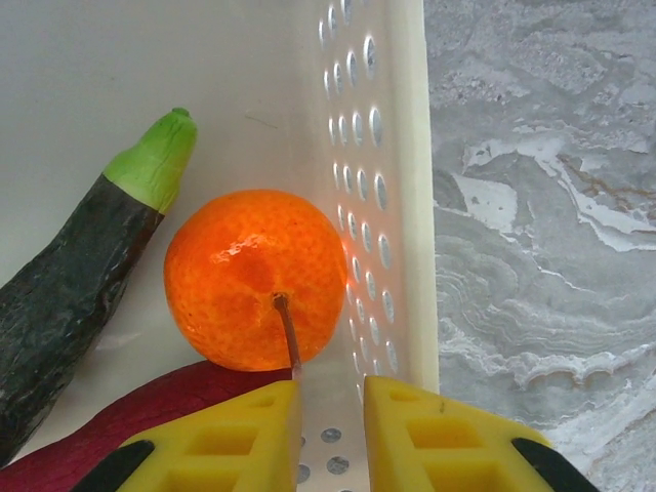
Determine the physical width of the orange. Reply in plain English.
Edge to edge, the orange spans 5.7 centimeters.

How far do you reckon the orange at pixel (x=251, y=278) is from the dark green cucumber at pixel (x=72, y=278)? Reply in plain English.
Between the orange and the dark green cucumber, the distance is 5.4 centimeters.

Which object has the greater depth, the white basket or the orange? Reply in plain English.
Checking the white basket against the orange, the farther from the camera turns out to be the orange.

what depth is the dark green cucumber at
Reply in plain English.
Along the camera's viewing axis, the dark green cucumber is 11.9 centimeters out.

